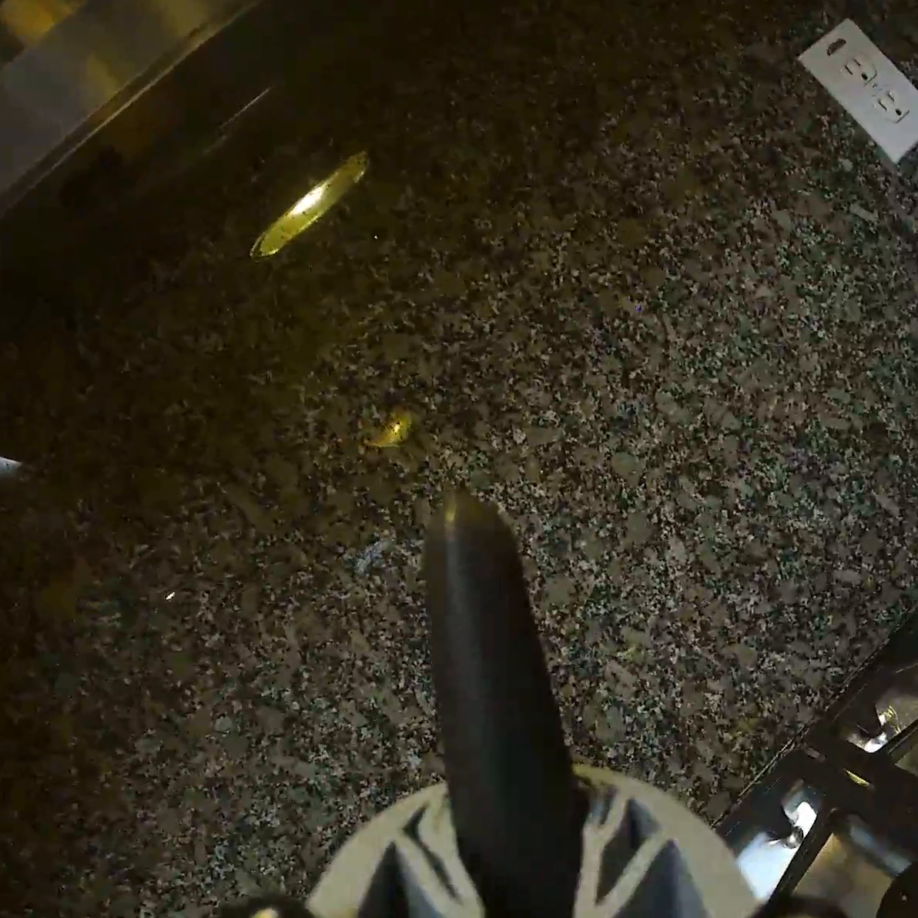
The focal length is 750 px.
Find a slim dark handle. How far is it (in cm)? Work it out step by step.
Position in the image: (512, 786)
Endpoints: (449, 798), (573, 773)
Size in pixels = √((573 - 449)² + (798 - 773)²) = 126 px
True size ≈ 1.8 cm
Depth = focal length · true size / size in pixels = 750 · 1.8 / 126 = 10.7 cm
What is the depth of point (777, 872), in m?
0.399
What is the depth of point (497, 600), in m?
0.112
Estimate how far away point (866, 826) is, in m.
0.366
